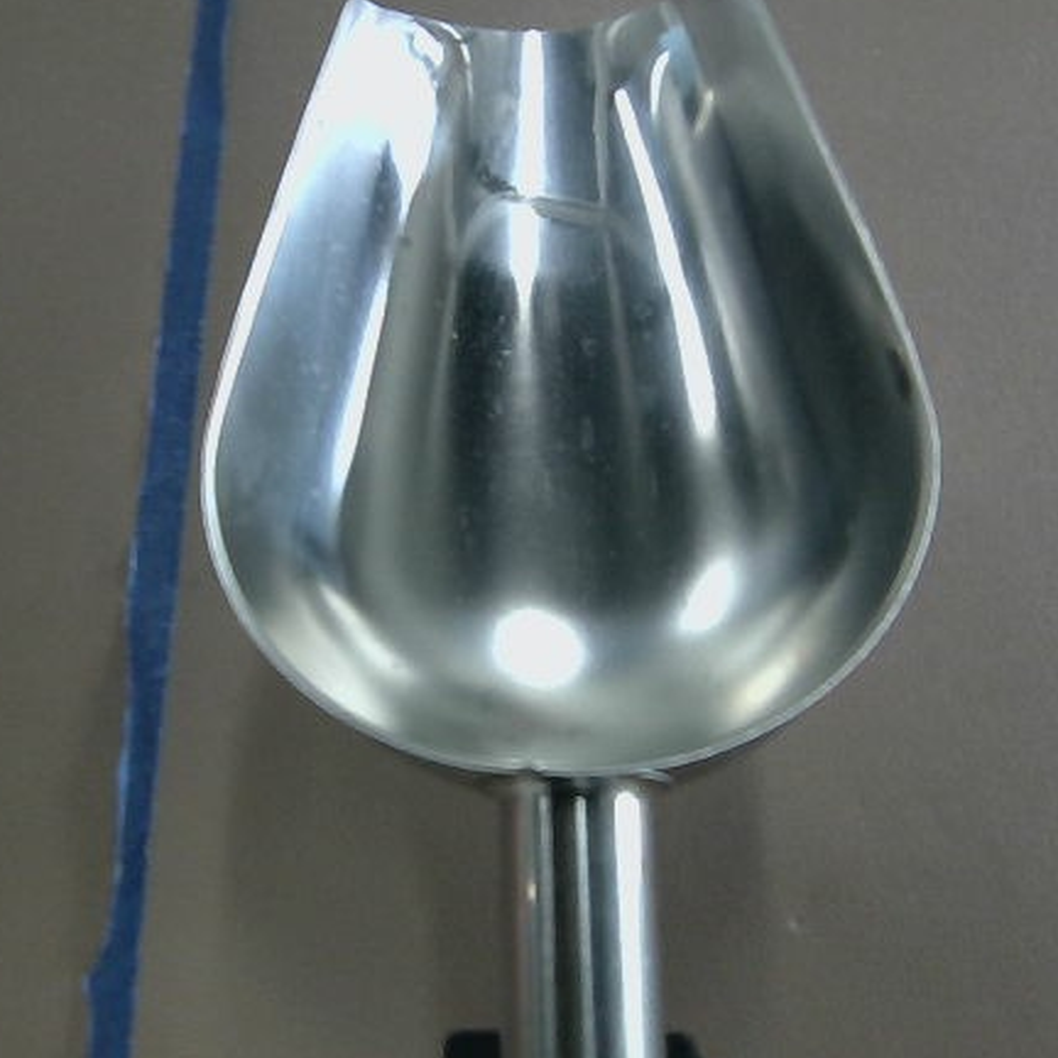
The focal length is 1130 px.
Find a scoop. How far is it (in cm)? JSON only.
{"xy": [574, 466], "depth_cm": 16.5}
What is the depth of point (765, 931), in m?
0.204
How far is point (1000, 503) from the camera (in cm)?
22.5
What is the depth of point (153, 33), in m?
0.265
